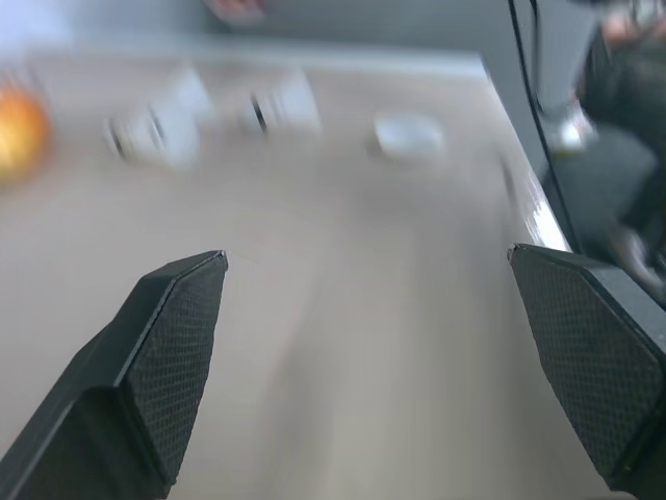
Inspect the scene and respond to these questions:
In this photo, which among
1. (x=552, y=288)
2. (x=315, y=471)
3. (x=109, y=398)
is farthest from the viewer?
(x=315, y=471)

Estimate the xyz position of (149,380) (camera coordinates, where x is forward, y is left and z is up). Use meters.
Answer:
(0.061, 0.028, -0.020)

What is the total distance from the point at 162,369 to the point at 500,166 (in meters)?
0.397

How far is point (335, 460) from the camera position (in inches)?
6.56

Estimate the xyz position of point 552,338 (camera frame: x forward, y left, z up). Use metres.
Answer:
(0.082, -0.044, -0.018)

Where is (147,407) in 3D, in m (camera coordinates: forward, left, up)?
(0.060, 0.028, -0.023)

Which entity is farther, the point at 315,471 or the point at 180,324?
the point at 315,471

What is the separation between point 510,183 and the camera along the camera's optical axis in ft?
1.233

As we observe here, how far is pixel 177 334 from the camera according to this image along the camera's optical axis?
70 mm

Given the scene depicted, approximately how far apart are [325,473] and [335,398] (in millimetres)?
38

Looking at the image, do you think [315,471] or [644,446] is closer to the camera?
[644,446]

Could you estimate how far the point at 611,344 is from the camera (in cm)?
6.4

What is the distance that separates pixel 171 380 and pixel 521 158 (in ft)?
1.401

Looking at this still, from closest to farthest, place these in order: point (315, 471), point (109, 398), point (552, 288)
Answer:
point (109, 398)
point (552, 288)
point (315, 471)

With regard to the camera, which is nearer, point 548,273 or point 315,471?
point 548,273

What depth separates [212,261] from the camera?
0.089 metres

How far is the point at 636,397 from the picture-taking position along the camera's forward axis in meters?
0.060

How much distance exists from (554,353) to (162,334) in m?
0.073

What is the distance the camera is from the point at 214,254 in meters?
0.092

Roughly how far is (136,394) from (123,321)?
0.012 m

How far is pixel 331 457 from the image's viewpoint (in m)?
0.167

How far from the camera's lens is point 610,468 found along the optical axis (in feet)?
0.210
